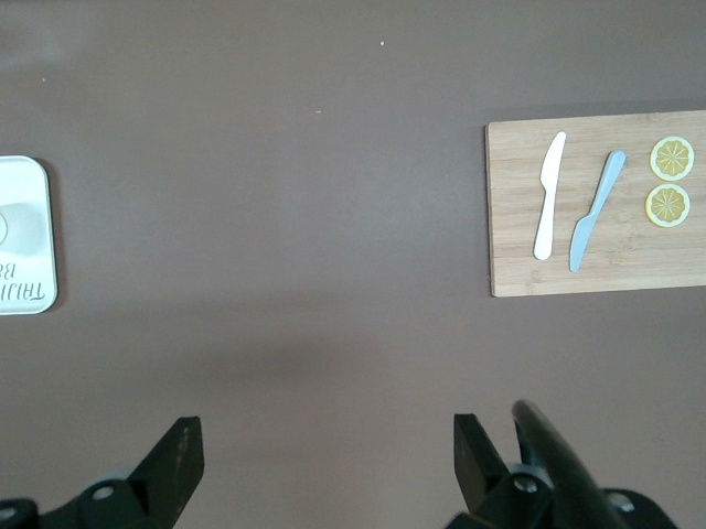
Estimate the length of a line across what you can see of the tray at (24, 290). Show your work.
Physical size ≈ 22.0 cm
Opposite edges: (29, 158), (29, 313)
Apparent size = 313 − 158 = 155 px
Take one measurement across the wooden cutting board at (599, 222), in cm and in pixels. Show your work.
Physical size ≈ 23.6 cm
Opposite edges: (594, 117), (603, 290)
Apparent size = √((603 − 594)² + (290 − 117)²) = 173 px
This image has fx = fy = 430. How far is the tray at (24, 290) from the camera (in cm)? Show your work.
Distance = focal length × physical size / apparent size = 430 × 22.0 / 155 = 61.0 cm
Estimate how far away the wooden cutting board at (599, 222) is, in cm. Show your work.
Distance = focal length × physical size / apparent size = 430 × 23.6 / 173 = 58.7 cm
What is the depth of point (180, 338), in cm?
60.9
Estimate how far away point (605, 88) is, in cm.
57.9
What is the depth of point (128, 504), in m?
0.10
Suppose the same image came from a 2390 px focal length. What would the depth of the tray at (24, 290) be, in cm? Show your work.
Distance = focal length × physical size / apparent size = 2390 × 22.0 / 155 = 339.2 cm
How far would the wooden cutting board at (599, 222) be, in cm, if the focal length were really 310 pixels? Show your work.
Distance = focal length × physical size / apparent size = 310 × 23.6 / 173 = 42.3 cm
